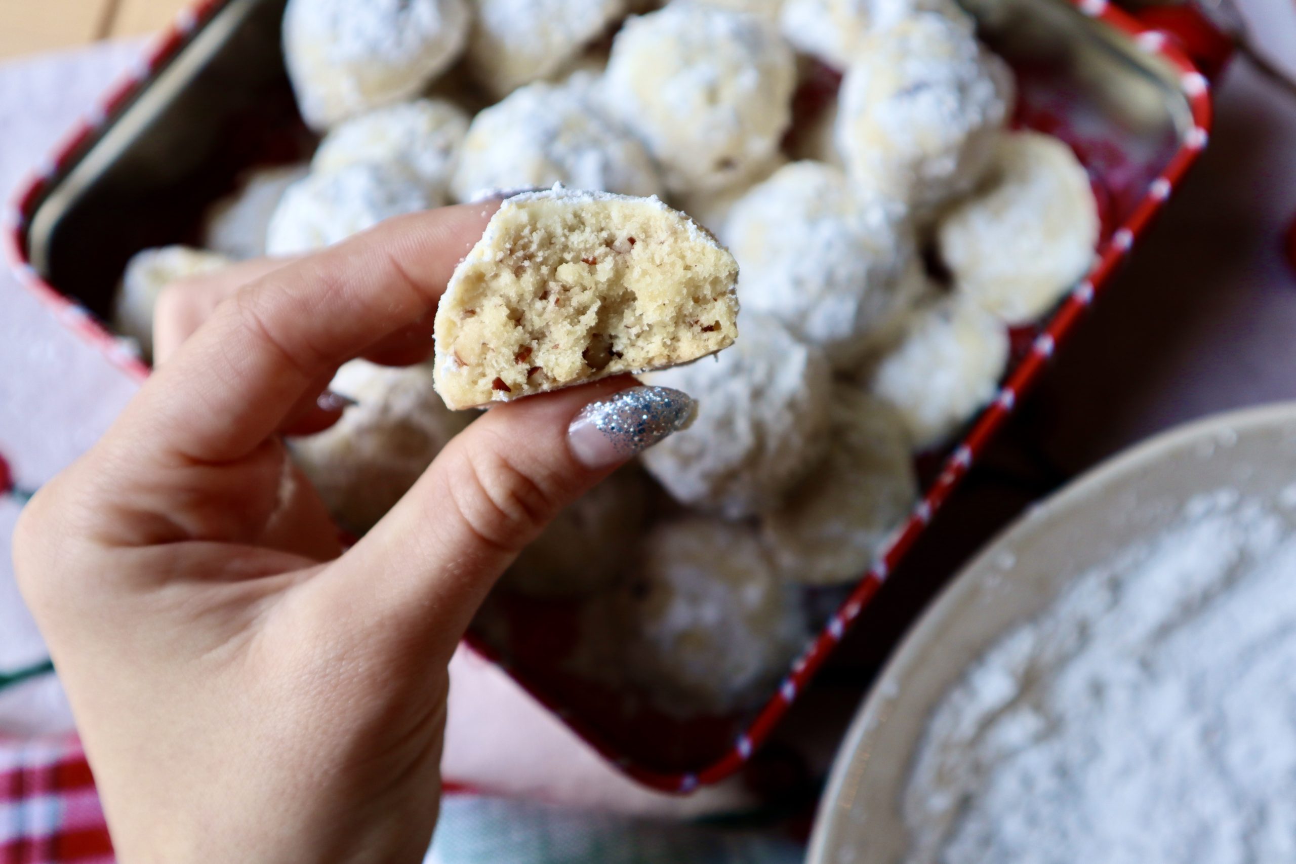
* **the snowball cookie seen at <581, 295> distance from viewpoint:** 17.6 centimetres
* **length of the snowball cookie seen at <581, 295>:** 3.7 centimetres
